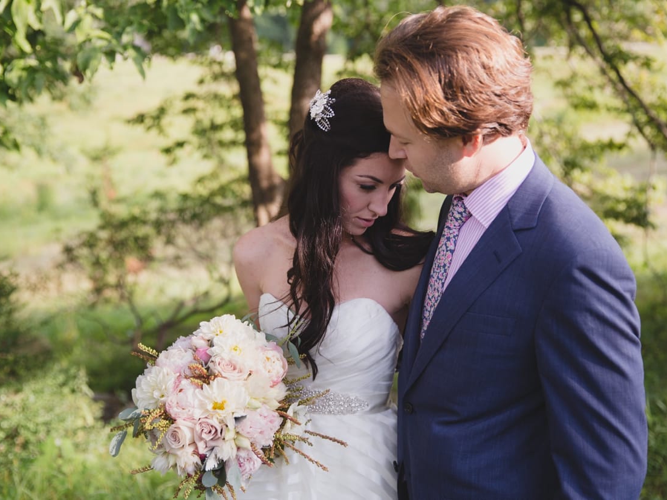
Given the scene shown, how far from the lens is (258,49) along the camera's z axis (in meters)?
6.92

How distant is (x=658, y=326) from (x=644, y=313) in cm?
59

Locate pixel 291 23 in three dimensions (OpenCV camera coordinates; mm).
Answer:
(-353, -1892, 5588)

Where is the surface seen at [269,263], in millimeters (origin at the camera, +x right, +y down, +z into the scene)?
(-269, 56, 2807)

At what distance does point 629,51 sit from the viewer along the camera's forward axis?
553 cm

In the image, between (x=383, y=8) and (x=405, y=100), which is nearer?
(x=405, y=100)

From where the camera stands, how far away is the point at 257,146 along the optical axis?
16.6 feet

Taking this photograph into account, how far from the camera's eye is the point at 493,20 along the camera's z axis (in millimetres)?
1856

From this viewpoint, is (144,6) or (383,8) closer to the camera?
(144,6)

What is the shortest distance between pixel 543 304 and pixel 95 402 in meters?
5.30

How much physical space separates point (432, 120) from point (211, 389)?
1014 mm

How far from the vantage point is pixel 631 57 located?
17.0 feet

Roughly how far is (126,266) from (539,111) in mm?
4525

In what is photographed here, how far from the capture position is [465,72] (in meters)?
1.74

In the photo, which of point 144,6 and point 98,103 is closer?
point 144,6

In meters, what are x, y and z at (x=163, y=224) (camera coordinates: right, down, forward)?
(-1.74, -0.27, 6.87)

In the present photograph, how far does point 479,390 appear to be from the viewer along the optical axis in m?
1.89

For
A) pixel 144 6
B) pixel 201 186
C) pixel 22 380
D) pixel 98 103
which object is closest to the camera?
pixel 144 6

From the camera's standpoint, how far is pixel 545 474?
1932 millimetres

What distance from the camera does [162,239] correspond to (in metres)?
7.00

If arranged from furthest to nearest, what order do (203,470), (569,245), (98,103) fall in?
(98,103)
(203,470)
(569,245)

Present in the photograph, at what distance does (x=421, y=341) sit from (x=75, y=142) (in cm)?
1806

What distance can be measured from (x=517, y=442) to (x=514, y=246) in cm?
57
